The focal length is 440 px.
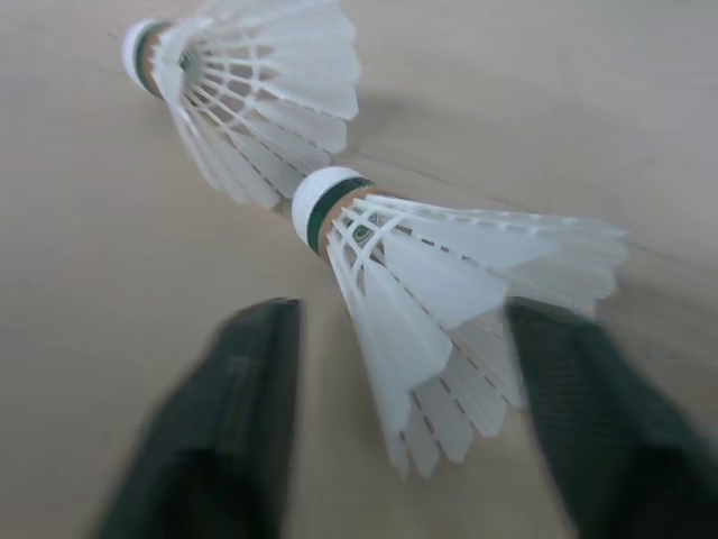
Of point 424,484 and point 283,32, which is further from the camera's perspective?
point 283,32

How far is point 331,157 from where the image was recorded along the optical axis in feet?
0.52

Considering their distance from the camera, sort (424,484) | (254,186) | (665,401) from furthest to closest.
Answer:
(254,186) → (424,484) → (665,401)

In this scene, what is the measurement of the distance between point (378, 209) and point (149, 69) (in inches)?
3.60

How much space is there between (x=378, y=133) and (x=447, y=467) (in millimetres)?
120

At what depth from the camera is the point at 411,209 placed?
11.4 cm

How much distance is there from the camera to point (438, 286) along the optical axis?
0.322ft

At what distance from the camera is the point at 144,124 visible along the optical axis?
15.9cm

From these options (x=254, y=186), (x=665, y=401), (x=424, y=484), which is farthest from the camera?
(x=254, y=186)

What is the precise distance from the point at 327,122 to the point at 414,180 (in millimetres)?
36

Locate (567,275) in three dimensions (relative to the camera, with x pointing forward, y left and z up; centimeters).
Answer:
(11.8, -5.6, -0.1)

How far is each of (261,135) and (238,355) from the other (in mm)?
97

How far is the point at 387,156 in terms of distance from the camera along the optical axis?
0.528ft

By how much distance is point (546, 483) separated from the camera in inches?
3.63

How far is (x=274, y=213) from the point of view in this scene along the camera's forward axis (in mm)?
141

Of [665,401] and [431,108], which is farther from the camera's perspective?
[431,108]

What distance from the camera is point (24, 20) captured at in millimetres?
183

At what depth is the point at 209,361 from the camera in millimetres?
67

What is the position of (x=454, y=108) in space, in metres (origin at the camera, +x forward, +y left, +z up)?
(0.177, -0.038, 0.065)

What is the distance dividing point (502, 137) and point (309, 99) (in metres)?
0.08

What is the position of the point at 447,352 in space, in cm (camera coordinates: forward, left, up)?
(8.5, -1.7, -1.6)

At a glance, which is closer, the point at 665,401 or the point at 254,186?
the point at 665,401

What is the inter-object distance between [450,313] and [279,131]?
8.9 centimetres
